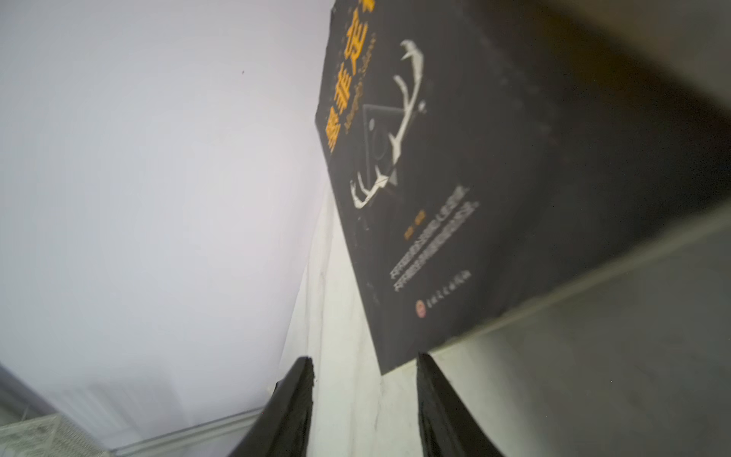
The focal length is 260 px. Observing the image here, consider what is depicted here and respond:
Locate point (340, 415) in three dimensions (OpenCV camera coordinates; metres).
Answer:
(-0.018, 0.160, 0.227)

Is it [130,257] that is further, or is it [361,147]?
[130,257]

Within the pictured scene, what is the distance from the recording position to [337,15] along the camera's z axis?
176 millimetres

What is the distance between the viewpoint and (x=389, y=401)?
157mm

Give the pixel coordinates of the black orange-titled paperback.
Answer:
[455, 179]

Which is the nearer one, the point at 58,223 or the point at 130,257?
the point at 58,223

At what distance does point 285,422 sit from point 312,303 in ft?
0.809

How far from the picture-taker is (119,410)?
1.650ft

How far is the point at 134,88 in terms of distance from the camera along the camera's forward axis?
0.633ft

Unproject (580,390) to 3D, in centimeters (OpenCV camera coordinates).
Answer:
(5.9, 4.3, 7.0)

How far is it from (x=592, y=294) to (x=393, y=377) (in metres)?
0.117

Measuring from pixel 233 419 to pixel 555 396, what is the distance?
91.9cm

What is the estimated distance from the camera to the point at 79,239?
253 millimetres

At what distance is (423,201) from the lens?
0.100 meters

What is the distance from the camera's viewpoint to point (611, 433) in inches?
2.52

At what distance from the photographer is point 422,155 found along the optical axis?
0.097 metres

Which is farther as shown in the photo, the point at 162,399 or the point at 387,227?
the point at 162,399

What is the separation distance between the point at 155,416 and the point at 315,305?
0.592 meters
